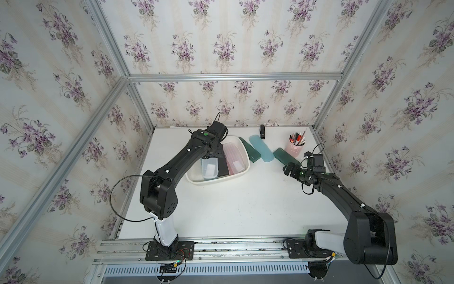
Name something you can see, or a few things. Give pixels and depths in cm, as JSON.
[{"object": "pink pen cup", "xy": [296, 141], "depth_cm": 101.5}, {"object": "small black device", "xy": [262, 130], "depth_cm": 117.0}]
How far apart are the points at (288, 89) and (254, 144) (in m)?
0.399
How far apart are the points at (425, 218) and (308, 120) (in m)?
0.783
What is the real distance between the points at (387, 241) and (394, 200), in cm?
42.6
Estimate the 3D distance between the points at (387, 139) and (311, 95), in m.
0.480
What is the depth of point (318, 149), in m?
1.127
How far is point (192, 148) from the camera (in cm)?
55.8
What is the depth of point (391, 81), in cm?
72.6
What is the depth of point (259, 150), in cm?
108.9
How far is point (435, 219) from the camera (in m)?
0.574
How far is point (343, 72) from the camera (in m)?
0.955
